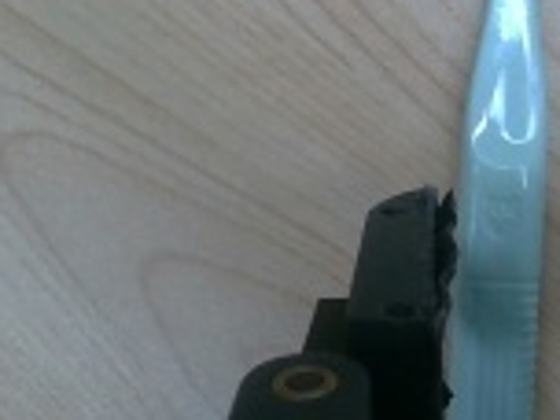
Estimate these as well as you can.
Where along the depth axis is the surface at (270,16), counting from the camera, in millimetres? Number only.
125
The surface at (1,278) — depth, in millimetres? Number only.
138
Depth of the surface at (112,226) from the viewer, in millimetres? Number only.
133
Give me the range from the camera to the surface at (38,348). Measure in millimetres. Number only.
137
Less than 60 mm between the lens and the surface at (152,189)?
No.
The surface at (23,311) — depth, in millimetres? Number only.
138
